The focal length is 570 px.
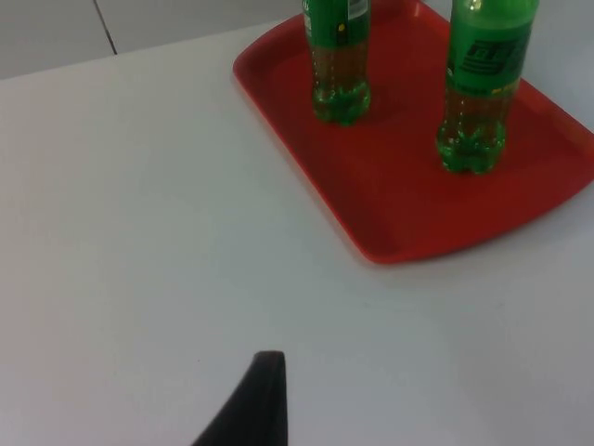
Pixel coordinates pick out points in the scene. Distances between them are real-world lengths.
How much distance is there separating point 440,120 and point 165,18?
13.75 inches

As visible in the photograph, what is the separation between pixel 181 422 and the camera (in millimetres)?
408

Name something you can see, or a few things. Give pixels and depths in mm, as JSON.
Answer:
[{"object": "capped bottle", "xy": [483, 84], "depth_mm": 454}, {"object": "tray", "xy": [390, 242], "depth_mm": 491}]

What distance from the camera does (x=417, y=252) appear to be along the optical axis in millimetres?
468

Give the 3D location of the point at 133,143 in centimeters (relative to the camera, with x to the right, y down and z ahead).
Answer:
(-17.7, -9.5, 60.2)

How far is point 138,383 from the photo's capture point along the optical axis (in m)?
0.430

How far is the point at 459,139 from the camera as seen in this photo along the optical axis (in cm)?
50.9

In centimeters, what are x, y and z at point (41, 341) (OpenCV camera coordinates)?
(-20.8, 8.6, 46.0)

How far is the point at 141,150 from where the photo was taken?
59.4 centimetres

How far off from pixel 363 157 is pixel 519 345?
0.230 m

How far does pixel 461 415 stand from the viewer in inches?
15.56

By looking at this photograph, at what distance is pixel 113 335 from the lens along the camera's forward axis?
458mm

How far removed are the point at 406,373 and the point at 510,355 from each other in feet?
0.252

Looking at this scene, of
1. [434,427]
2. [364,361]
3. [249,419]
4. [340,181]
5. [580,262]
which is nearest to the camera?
[249,419]

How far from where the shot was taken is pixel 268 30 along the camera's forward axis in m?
0.717

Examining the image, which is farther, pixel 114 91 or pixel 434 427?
pixel 114 91

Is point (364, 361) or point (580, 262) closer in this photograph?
point (364, 361)

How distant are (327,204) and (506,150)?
7.37 inches
